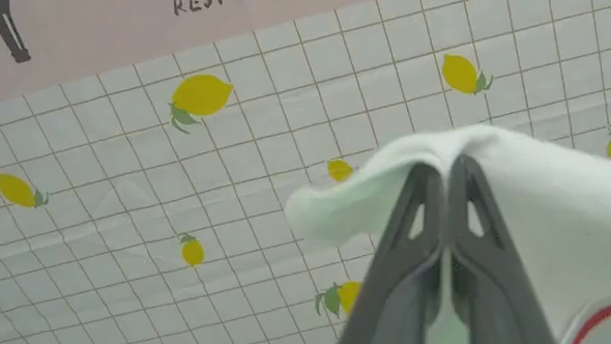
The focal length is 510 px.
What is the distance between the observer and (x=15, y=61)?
67.7cm

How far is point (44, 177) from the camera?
74.0cm

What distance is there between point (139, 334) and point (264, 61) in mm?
463

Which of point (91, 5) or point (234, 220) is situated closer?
point (91, 5)

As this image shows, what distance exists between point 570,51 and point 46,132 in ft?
2.15

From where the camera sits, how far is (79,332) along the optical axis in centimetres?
84.4

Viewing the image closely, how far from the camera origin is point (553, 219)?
119 mm

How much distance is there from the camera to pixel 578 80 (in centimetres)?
56.9

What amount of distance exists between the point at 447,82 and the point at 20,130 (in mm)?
535

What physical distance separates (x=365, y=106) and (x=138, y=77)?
0.27 meters

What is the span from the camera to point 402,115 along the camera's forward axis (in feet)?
2.05

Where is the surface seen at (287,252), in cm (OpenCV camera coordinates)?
(-2.3, 10.9, 73.3)

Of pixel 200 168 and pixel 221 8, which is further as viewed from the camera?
pixel 200 168

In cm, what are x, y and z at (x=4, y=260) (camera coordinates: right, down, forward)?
(-40.6, 11.9, 80.5)

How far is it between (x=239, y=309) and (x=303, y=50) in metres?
0.39

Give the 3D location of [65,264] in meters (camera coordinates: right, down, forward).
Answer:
(-0.323, 0.125, 0.794)

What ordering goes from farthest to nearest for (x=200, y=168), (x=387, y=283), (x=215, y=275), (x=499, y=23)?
(x=215, y=275), (x=200, y=168), (x=499, y=23), (x=387, y=283)

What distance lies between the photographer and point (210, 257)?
2.476ft

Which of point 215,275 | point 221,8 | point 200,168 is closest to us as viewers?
point 221,8

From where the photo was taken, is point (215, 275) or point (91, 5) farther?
point (215, 275)

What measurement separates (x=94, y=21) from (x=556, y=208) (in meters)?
0.63

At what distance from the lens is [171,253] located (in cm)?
76.2

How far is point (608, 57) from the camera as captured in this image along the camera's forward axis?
21.68 inches
